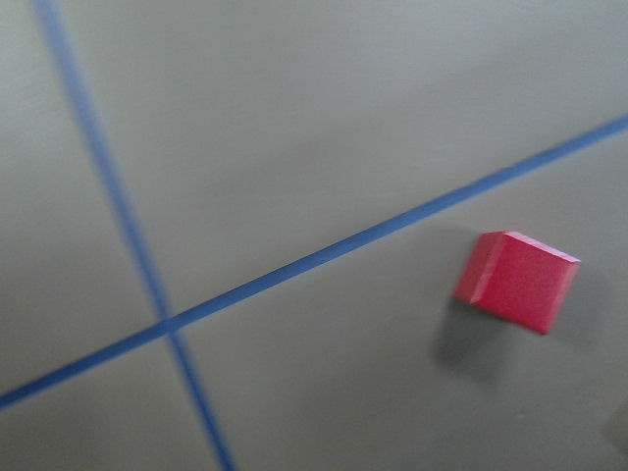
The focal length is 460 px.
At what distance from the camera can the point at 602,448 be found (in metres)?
0.29

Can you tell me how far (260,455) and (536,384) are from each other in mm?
185

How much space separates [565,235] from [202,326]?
24.4 cm

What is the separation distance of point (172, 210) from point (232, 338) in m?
0.09

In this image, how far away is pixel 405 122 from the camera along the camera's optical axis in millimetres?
299

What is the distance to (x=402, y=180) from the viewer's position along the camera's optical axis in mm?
299

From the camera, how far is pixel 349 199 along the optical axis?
29.9 cm

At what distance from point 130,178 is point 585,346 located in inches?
12.46

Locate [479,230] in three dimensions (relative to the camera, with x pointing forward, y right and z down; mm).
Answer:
(298, 107, -5)

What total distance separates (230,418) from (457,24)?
0.978ft

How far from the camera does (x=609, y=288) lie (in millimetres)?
296

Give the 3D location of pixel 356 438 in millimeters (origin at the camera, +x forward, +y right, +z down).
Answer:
(295, 27, 129)

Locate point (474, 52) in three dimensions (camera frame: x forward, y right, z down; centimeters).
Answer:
(30.0, 10.5, -12.2)

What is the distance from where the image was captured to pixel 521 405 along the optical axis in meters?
0.29

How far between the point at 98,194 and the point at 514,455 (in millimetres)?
320

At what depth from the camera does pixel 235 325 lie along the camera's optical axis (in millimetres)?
297

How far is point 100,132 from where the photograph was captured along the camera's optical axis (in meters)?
0.30

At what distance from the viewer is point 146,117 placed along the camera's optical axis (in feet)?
0.99
